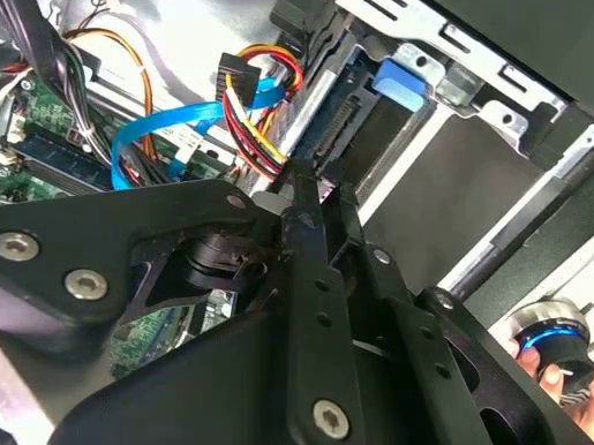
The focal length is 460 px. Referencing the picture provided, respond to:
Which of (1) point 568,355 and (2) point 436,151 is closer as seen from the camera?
(2) point 436,151

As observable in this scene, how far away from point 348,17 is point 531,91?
0.078 m

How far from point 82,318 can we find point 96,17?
271 mm

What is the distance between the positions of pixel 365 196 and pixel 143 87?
17.5 cm

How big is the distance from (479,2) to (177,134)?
182 mm

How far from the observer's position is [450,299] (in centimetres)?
12.3

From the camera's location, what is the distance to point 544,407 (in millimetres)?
95

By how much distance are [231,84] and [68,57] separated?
11.4 cm

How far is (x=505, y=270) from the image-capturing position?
0.543 ft

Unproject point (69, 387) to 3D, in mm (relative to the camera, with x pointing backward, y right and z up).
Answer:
(-64, -32, -24)

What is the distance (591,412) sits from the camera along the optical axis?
39.6 centimetres

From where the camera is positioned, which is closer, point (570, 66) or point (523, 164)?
point (570, 66)

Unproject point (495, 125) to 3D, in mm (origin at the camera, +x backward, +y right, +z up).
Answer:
(-154, 66, 33)

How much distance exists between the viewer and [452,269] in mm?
175

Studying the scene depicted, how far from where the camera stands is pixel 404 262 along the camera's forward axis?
0.842 feet

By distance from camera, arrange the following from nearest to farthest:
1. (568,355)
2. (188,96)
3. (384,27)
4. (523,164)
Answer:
1. (384,27)
2. (523,164)
3. (188,96)
4. (568,355)

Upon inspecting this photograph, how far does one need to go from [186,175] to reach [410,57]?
0.209 meters

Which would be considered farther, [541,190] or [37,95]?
[37,95]

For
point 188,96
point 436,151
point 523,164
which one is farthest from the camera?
point 188,96

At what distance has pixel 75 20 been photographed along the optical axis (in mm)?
274

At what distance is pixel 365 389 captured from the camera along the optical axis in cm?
8.2

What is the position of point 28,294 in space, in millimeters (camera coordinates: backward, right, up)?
(-62, -37, -10)

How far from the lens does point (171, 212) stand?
0.309 feet
